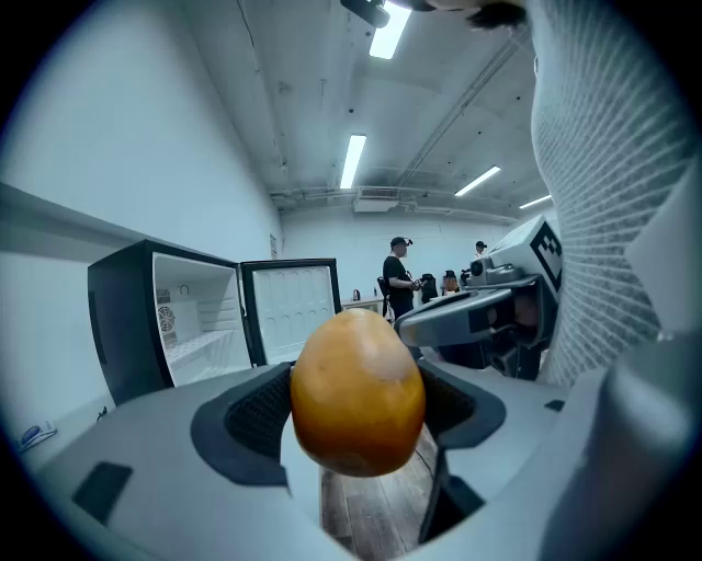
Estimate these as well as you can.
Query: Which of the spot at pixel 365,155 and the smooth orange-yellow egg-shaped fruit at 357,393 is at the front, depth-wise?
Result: the smooth orange-yellow egg-shaped fruit at 357,393
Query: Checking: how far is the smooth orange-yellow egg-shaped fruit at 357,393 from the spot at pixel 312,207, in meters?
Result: about 4.64 m
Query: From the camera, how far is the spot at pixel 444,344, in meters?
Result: about 0.12 m
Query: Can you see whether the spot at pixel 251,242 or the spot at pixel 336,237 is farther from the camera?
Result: the spot at pixel 336,237
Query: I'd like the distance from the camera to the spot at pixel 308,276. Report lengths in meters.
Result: about 0.72 m
